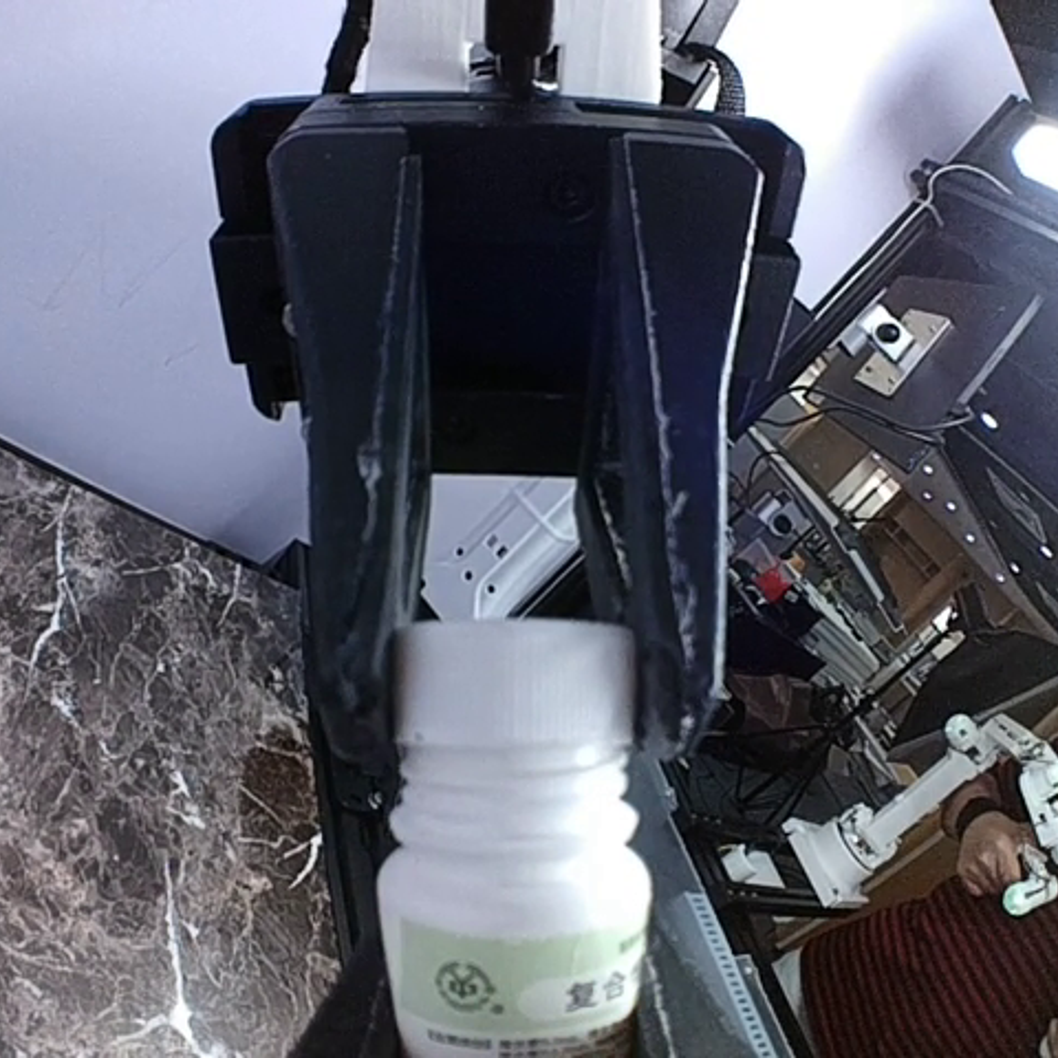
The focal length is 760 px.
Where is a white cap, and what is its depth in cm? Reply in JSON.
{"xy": [486, 684], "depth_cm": 6.8}
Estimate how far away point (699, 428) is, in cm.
7.8
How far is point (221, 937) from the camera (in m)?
0.380
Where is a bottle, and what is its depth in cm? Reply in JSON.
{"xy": [514, 891], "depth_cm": 6.4}
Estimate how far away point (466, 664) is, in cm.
6.8
